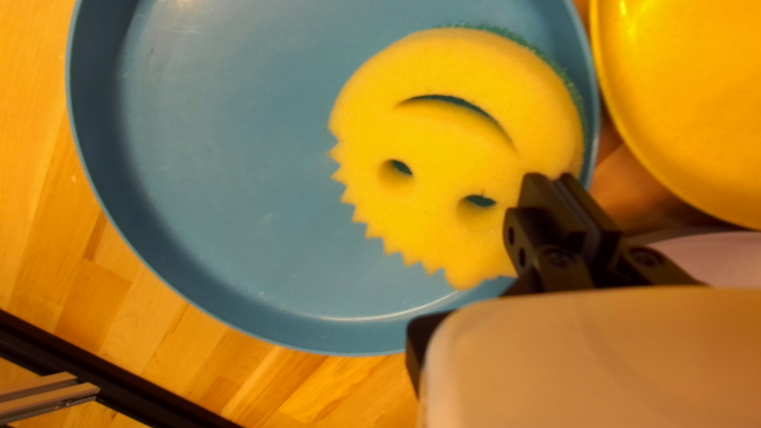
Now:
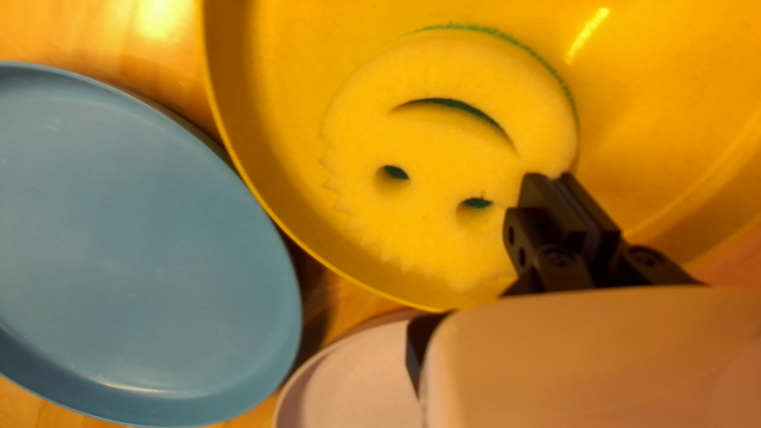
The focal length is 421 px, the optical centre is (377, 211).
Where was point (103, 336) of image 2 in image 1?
[282, 245]
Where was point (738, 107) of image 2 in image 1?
out of view
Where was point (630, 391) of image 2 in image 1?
on the gripper
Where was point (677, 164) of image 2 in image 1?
out of view
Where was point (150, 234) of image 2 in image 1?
hidden
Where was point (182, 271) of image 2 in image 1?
hidden
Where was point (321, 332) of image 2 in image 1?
hidden
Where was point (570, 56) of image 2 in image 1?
out of view
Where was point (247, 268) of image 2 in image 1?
hidden
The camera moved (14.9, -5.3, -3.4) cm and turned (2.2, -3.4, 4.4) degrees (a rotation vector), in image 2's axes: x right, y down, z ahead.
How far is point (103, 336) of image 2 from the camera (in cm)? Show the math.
Same point in image 1: (282, 245)
Lens distortion: small
Corrected for the turn = (282, 245) rotated by (-2.2, 3.4, -4.4) degrees = (311, 267)
Parallax in x = 311 − 103 = 208 px
Pixels from centre = 311 − 377 = -66 px
Depth = (focal length × move right − pixels from centre × move ahead) / parallax = (421 × 14.9 − (-66) × (-3.4)) / 208 = (6272.9 − 224.4) / 208 = 6048.5 / 208 = 29.1 cm
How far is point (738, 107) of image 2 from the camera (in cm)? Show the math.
Same point in image 1: out of view, so can't triangulate
Depth ≈ 17.7 cm
